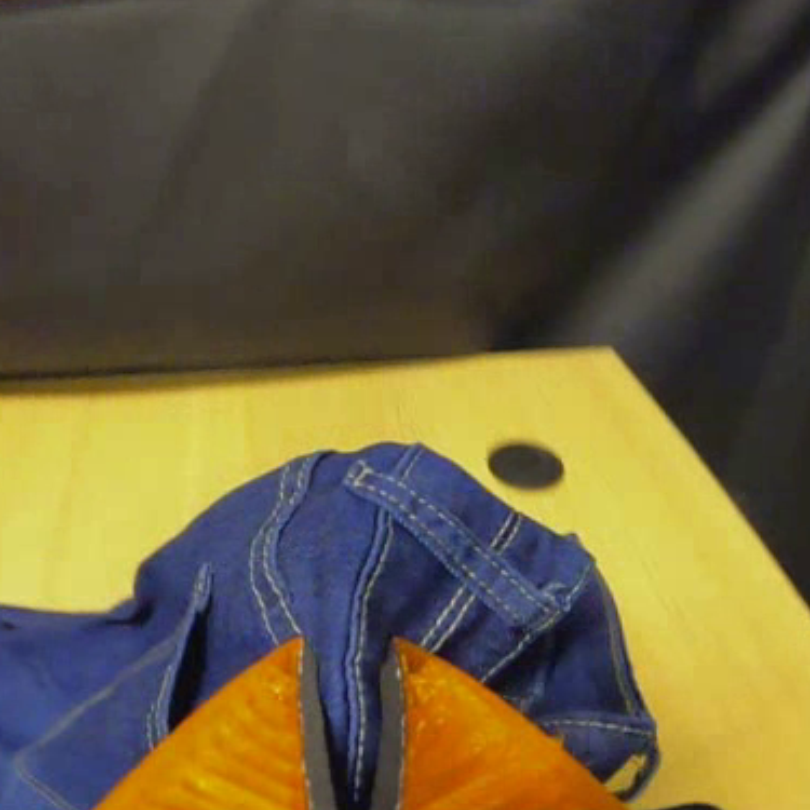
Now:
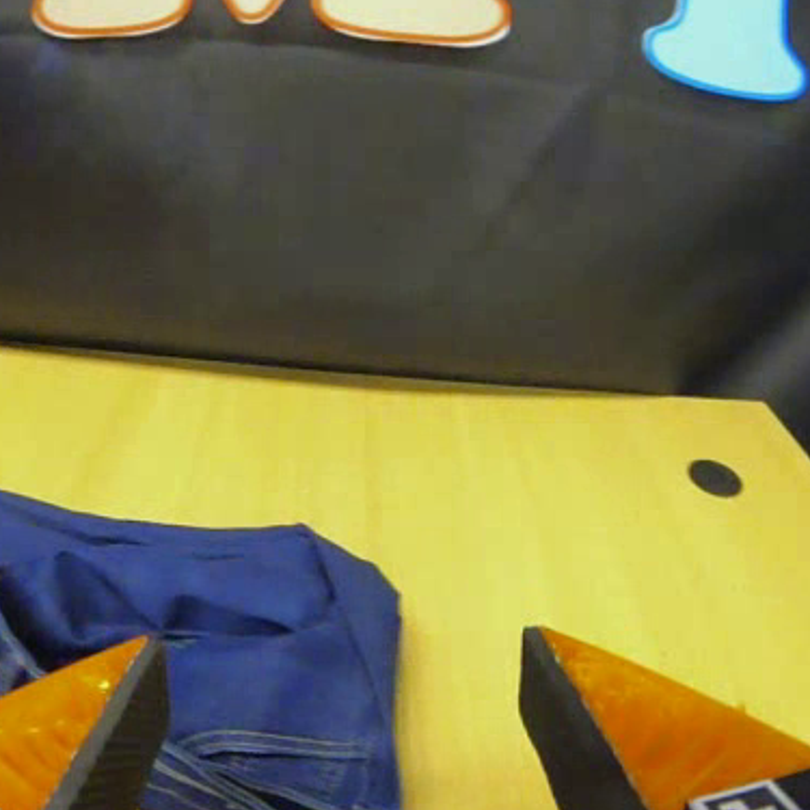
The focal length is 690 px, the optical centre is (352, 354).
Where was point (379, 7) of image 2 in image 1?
out of view
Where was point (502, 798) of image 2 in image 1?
out of view
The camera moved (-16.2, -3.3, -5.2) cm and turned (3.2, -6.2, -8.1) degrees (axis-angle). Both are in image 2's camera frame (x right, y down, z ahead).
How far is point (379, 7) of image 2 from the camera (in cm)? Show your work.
Same point in image 1: out of view, so can't triangulate
Depth ~ 39.0 cm
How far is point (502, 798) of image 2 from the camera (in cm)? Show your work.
Same point in image 1: out of view, so can't triangulate
Depth ~ 29.0 cm
